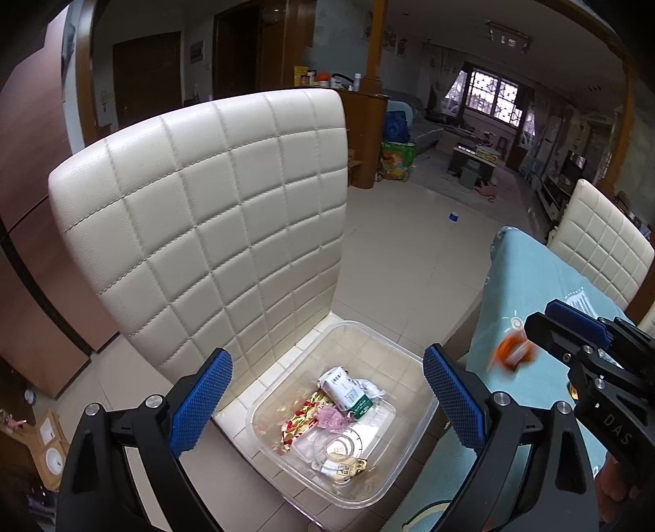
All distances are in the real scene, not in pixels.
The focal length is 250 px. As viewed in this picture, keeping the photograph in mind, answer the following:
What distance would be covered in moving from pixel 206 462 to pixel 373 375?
0.69m

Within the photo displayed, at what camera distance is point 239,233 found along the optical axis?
288 mm

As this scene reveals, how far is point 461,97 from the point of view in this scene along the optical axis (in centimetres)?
382.3

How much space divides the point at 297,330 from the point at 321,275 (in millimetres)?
141

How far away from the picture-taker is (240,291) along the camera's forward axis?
33.1 cm

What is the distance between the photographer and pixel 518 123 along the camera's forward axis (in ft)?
11.22

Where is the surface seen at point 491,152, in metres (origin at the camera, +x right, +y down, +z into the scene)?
(2.018, -1.546, 2.338)

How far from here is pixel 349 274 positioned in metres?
1.39

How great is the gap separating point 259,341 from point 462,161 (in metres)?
3.20

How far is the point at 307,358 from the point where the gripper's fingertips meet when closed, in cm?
28.4

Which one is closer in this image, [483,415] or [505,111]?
[483,415]

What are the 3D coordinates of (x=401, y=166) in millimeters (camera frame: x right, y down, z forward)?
(736, -1114, 2262)

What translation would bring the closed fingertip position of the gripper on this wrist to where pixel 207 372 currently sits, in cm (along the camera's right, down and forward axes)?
(-4.8, 0.3, -4.4)

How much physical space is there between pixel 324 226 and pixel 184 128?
0.867ft

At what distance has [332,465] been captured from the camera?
1.161 feet

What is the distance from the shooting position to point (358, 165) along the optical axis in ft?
6.66

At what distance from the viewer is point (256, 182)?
27.5cm

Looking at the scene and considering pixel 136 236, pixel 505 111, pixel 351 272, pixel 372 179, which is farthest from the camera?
pixel 505 111

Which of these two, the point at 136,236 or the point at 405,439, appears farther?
the point at 405,439

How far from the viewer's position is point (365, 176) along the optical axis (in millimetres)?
2081

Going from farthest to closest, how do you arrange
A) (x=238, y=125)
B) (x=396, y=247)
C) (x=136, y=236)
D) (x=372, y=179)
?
1. (x=372, y=179)
2. (x=396, y=247)
3. (x=238, y=125)
4. (x=136, y=236)

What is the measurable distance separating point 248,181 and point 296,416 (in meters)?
0.41

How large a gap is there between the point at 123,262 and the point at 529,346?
44.4 centimetres

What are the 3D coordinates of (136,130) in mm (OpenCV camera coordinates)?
(-177, -136, 150)

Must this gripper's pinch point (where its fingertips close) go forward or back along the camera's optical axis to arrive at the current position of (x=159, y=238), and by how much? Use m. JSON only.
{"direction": "forward", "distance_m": 0.071}

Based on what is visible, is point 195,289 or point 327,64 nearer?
point 195,289

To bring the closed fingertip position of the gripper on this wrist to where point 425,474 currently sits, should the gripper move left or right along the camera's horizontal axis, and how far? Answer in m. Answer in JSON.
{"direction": "right", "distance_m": 0.104}
